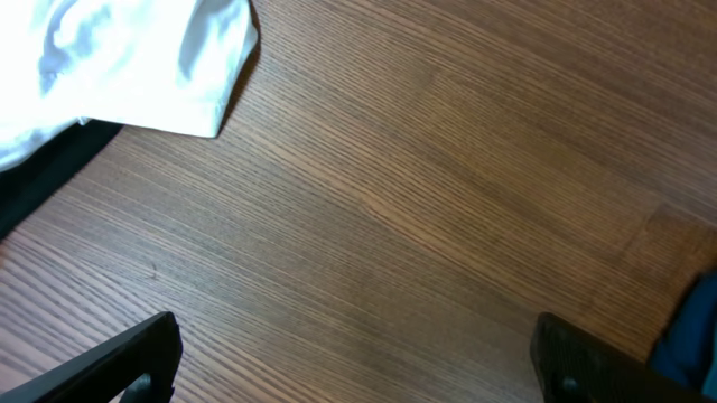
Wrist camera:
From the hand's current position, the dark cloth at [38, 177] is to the left.
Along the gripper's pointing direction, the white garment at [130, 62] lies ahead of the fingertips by fourteen centimetres.
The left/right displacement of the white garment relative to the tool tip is thirteen centimetres left.
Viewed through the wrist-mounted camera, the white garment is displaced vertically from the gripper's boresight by five centimetres up.
